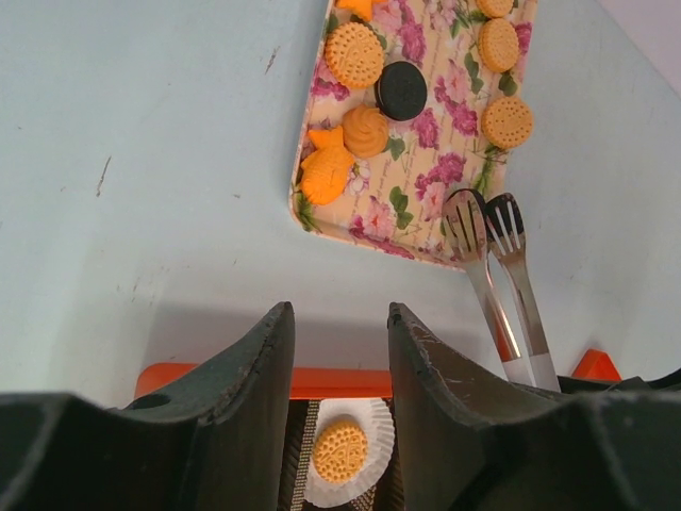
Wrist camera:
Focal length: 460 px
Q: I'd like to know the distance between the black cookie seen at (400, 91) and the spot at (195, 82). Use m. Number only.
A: 0.159
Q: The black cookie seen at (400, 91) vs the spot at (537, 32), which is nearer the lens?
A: black cookie seen at (400, 91)
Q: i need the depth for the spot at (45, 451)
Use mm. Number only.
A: 32
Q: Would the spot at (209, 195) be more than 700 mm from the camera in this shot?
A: No.
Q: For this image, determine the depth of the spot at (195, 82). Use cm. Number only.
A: 30.1
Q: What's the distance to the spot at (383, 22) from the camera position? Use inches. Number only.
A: 14.5
